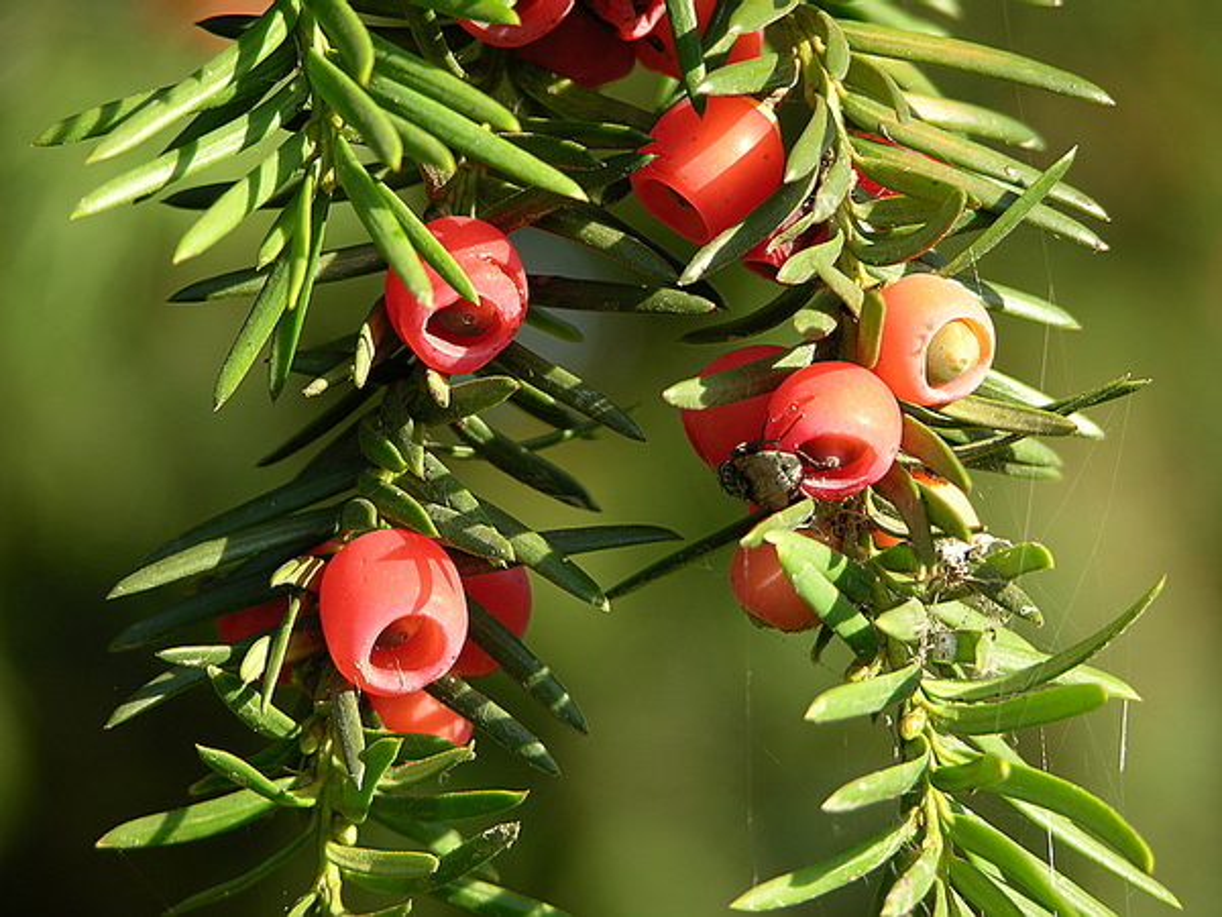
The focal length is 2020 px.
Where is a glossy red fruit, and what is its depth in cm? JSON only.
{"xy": [392, 612], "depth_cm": 12.8}
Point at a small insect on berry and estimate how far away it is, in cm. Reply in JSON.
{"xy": [762, 475], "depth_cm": 12.8}
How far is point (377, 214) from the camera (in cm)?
12.2
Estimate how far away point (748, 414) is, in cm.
13.6
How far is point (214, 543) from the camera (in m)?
0.140
